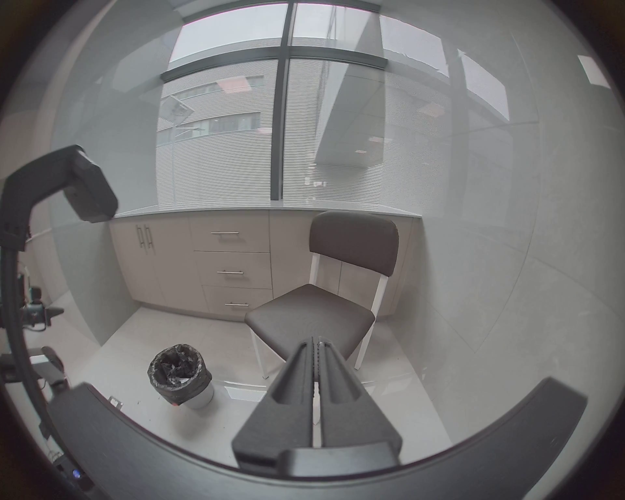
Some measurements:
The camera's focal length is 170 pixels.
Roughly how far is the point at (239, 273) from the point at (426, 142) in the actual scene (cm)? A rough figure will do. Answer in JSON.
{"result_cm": 126}
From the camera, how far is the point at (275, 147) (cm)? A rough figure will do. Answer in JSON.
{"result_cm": 103}
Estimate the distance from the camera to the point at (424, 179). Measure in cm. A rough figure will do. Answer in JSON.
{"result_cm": 78}
